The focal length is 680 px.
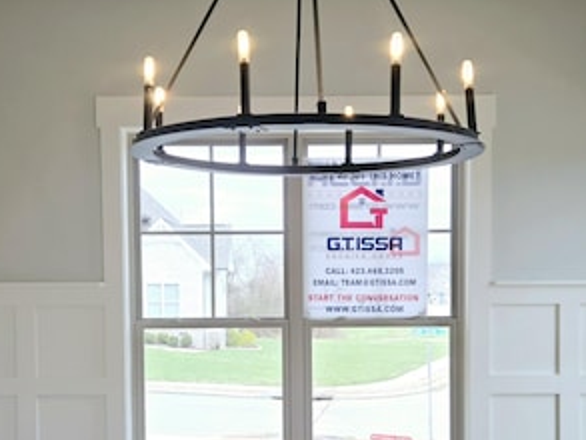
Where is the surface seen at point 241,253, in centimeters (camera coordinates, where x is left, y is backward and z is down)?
(26, -349, 18)

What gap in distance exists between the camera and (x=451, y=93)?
3.38 metres

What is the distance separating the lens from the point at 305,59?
3445mm

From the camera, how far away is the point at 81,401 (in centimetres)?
337

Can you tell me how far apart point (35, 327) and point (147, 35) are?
1.53m

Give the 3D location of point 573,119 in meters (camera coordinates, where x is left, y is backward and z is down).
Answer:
(-1.38, -3.36, -0.49)

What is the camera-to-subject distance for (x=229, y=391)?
3450mm

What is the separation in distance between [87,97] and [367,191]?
145 cm

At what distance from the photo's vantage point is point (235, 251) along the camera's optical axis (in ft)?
11.5

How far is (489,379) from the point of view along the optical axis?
10.8 ft

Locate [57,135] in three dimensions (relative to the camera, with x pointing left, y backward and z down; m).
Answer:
(1.15, -3.45, -0.40)

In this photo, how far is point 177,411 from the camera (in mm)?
3462

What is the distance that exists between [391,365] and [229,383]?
832 millimetres

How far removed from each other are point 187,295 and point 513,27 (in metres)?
2.09

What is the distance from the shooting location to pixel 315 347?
136 inches

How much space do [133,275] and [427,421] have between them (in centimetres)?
167

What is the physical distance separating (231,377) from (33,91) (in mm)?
1708

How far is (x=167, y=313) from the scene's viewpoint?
11.5 ft
